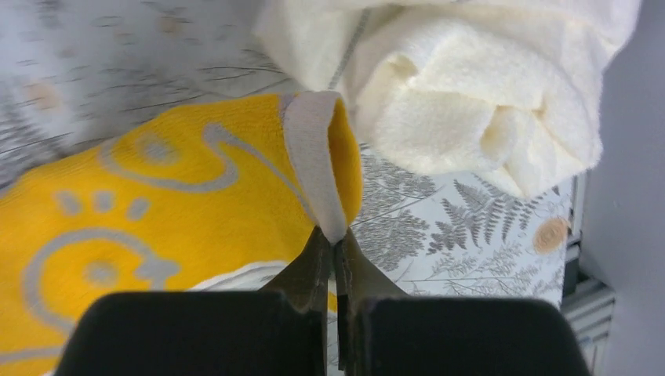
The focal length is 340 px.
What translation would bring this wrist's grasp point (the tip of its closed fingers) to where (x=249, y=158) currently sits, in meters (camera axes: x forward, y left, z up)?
(0.048, 0.049, 0.037)

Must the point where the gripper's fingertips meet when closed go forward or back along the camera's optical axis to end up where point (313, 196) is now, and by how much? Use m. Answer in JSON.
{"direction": "back", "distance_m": 0.024}

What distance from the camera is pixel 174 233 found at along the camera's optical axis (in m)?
0.218

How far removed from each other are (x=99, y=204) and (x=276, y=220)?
0.342ft

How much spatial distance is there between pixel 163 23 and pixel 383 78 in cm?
12.5

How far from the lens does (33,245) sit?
0.199 metres

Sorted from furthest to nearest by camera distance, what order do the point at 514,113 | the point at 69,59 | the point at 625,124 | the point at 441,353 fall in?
1. the point at 625,124
2. the point at 514,113
3. the point at 69,59
4. the point at 441,353

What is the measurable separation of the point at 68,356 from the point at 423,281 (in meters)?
0.308

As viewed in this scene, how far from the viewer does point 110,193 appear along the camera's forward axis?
0.647 ft

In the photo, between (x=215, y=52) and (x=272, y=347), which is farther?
(x=215, y=52)

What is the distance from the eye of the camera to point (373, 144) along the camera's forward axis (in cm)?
20.6

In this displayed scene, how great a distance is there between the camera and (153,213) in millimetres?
209

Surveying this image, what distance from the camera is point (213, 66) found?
19.7cm

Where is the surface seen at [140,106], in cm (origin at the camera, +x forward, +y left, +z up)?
(19.4, 11.2, 5.0)

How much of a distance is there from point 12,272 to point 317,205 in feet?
0.676

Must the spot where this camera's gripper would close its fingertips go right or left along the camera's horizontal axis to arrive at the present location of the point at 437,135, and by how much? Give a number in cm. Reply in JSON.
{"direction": "right", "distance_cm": 6.4}

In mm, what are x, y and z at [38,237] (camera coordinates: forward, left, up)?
(198, 175, -27)

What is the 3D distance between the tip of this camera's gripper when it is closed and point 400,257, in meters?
0.159

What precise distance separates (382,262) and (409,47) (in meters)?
0.173

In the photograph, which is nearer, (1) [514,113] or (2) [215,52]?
(2) [215,52]

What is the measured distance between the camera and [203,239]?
0.735ft

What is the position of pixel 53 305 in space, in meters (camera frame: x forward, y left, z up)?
(0.213, 0.179, -0.072)

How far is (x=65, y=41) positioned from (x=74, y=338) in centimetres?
20.3

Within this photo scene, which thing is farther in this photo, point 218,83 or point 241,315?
point 218,83

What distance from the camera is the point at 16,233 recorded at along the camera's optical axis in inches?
7.64

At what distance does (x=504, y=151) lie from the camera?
0.220m

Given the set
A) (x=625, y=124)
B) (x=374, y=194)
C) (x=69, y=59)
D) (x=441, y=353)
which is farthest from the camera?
(x=625, y=124)
